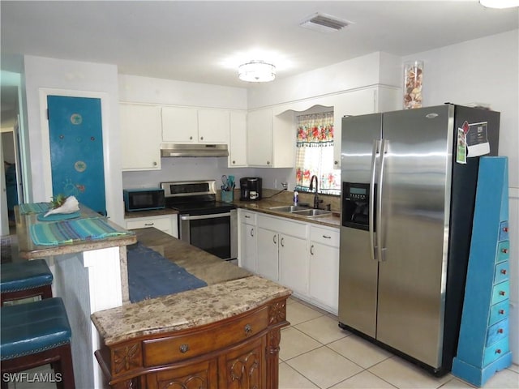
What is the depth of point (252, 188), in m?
4.961
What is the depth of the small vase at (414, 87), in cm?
285.0
